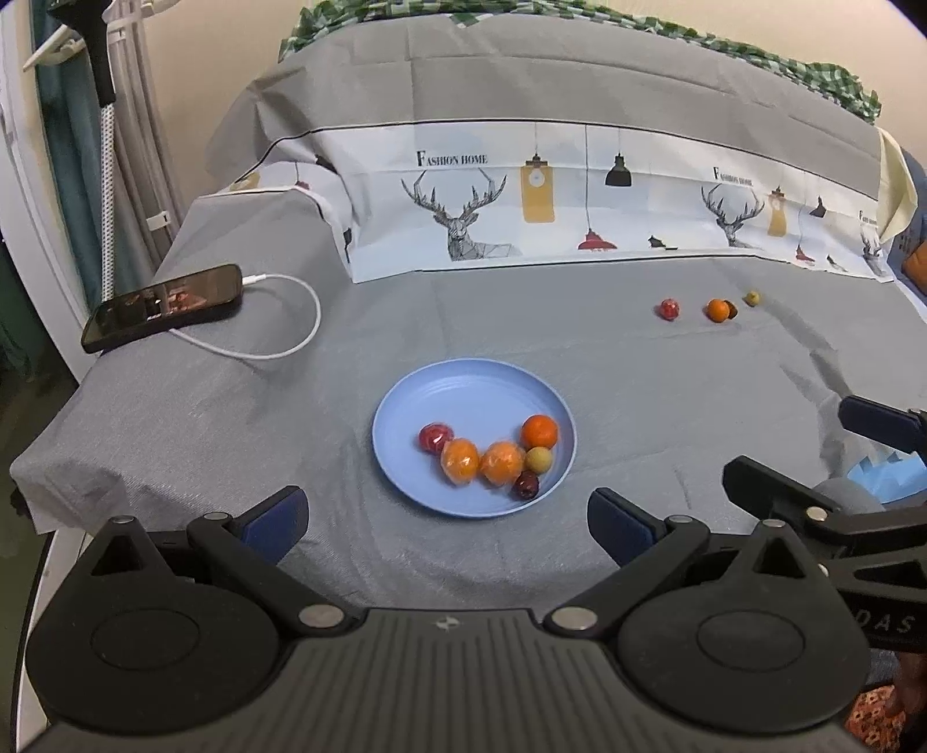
How far back from the lens is the red fruit located at x=435, y=435? No need to be exact.
Roughly 16 inches

Estimate the blue plate's real width, not how big it looks in the image. No need to be exact.
Roughly 8 inches

How far do you reckon the phone located at x=210, y=293 is from the small yellow fruit located at x=539, y=459? No need to be exact.
Roughly 13 inches

